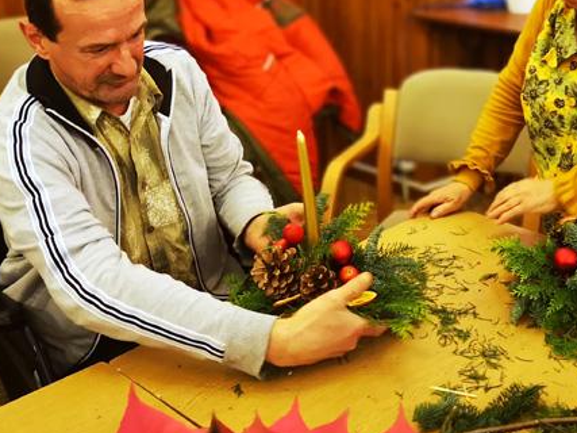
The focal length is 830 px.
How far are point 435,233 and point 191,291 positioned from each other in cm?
59

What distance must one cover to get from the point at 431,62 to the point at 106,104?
239cm

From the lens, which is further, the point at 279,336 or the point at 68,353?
the point at 68,353

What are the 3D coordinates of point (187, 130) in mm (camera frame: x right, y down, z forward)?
(-201, -172, 1658)

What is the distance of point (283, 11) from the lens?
3548 millimetres

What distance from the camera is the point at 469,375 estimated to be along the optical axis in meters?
1.23

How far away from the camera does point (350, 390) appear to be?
3.99ft

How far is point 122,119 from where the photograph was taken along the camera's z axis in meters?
1.54

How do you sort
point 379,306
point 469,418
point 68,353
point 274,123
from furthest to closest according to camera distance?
point 274,123, point 68,353, point 379,306, point 469,418

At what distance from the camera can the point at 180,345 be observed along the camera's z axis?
127 cm

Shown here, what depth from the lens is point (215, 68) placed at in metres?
3.29

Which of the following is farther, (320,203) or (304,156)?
(320,203)

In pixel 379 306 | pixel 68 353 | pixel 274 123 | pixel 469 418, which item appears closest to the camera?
pixel 469 418

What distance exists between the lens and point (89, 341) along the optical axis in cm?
158

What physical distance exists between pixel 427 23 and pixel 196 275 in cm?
222

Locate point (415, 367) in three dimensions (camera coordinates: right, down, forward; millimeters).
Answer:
(192, 226, 1257)

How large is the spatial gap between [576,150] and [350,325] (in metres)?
0.67

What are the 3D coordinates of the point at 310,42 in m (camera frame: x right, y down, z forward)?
(0.09, -0.75, 3.51)

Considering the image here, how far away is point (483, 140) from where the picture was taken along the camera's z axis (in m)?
1.86

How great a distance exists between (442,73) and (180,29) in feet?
3.99

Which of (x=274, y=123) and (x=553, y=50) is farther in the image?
(x=274, y=123)

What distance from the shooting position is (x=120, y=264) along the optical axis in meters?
1.35

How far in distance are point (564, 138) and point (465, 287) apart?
0.40 m
